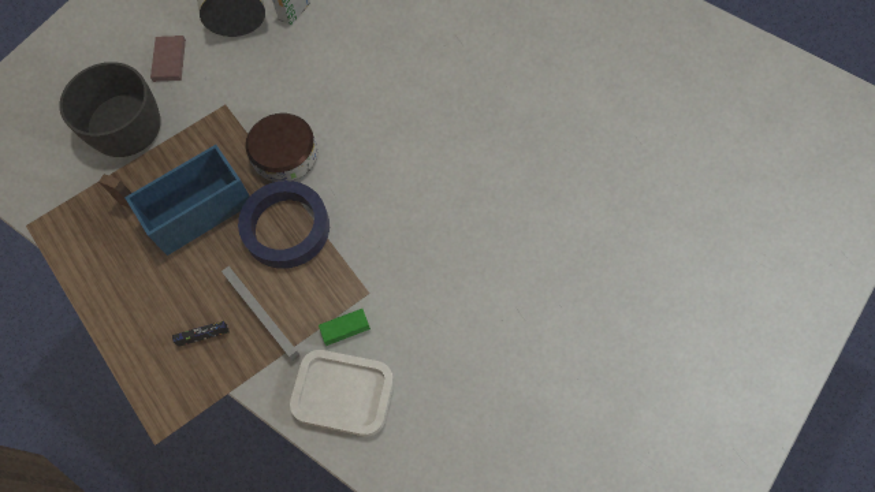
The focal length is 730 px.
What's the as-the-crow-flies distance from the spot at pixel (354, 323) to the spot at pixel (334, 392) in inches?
about 3.2 inches
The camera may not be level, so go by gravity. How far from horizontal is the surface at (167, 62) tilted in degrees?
about 0°
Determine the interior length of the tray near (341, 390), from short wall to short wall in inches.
about 3.4 inches
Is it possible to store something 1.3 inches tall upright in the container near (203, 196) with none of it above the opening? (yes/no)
yes
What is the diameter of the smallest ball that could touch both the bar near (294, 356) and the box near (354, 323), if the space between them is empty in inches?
about 1.2 inches
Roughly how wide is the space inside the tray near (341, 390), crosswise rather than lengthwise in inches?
about 2.5 inches
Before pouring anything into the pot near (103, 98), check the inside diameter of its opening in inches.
about 3.9 inches
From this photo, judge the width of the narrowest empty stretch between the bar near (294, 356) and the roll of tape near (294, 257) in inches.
about 1.1 inches
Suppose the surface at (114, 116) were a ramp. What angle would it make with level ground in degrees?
about 0°
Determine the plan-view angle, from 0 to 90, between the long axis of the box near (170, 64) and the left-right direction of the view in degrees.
about 87°
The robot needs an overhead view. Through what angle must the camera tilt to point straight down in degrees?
about 23°
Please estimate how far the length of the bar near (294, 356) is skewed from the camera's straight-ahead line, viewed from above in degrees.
about 38°
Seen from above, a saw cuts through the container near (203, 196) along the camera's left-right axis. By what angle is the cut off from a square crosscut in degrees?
about 58°
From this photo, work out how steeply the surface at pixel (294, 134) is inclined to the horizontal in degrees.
about 0°
